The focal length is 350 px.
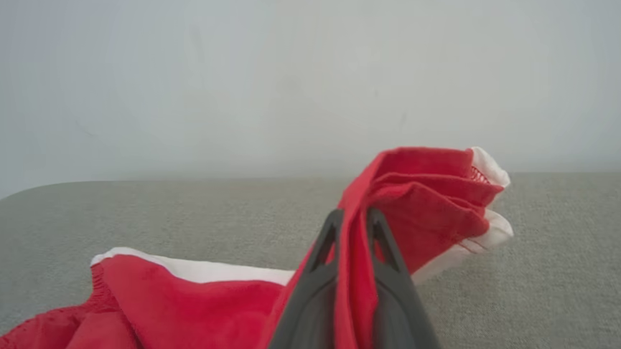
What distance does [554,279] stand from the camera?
0.179 meters

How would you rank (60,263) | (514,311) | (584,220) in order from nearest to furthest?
(514,311)
(584,220)
(60,263)

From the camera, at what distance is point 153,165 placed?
642 millimetres

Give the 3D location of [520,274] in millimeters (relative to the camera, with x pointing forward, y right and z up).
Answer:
(188, 125, -59)

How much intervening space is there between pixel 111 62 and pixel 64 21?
3.14 inches

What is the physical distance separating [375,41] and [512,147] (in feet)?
0.692

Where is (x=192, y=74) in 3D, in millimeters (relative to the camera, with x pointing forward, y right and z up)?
(530, -158, 136)

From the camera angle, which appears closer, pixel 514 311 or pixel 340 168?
pixel 514 311

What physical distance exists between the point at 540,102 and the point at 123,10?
538 mm

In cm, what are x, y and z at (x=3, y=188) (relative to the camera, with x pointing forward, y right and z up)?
(82.3, -63.5, -3.1)

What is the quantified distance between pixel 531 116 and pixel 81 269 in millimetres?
462

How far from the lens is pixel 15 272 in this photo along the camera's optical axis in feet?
0.960

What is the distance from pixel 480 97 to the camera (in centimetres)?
40.1

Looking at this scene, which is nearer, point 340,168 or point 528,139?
point 528,139

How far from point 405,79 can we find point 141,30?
1.174ft

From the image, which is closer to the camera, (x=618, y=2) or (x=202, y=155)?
(x=618, y=2)

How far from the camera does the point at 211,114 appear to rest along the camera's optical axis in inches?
21.76

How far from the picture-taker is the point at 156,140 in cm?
61.2

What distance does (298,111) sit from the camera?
0.499 meters

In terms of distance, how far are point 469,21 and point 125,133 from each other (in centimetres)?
53.7

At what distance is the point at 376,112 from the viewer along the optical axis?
0.459 meters

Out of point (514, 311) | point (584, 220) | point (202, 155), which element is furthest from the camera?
point (202, 155)

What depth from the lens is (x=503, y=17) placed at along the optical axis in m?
0.356
